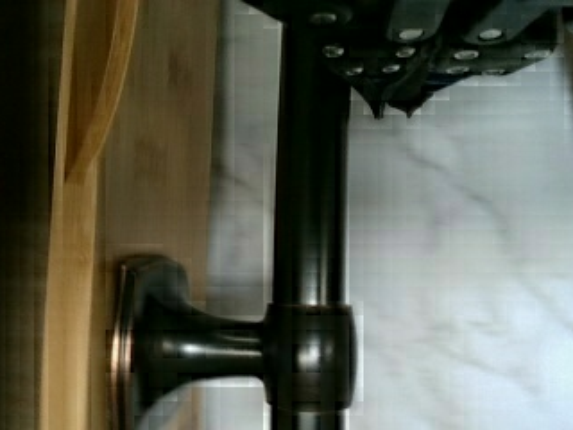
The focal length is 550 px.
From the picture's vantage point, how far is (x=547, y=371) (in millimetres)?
220

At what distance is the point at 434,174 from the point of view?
0.767ft

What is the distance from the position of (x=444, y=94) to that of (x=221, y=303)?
132mm

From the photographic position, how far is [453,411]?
0.23 m

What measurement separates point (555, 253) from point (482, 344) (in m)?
0.05

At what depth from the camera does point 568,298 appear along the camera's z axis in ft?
0.72

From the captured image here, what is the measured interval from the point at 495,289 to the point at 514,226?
0.03m

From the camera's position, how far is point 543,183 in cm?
22.6

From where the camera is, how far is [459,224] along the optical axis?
0.756ft

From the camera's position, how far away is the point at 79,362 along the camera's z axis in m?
0.12

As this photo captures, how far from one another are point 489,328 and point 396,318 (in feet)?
0.12

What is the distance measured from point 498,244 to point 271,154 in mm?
103

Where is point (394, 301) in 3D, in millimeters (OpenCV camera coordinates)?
(45, 36, 232)

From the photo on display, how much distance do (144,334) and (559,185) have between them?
0.575ft

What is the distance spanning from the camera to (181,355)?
13.2cm

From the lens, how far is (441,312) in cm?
22.9

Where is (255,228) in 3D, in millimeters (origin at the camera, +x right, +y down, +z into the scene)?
(-14, 6, 243)

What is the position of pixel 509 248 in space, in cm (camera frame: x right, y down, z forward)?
(9.0, 1.3, 22.7)
